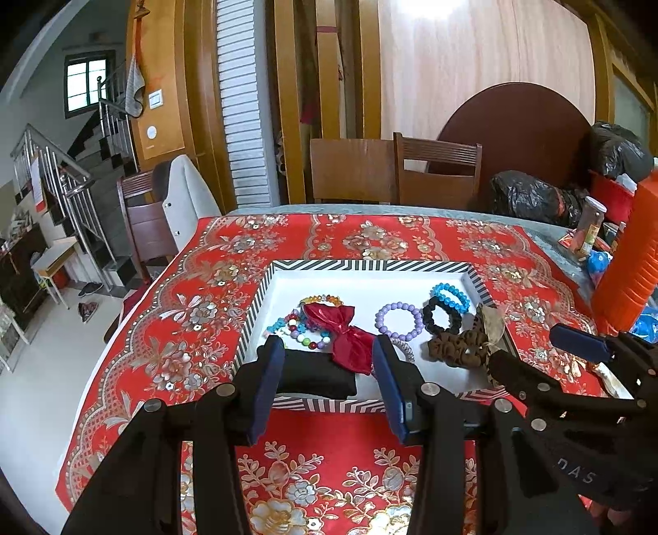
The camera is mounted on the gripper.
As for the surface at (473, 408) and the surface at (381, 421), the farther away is the surface at (381, 421).
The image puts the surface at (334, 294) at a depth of 385 mm.
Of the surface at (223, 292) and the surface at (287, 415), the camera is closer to the surface at (287, 415).
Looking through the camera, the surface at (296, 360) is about 258 mm away.
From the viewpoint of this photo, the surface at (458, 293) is 367 mm away.
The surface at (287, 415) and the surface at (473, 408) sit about 220 mm from each other.
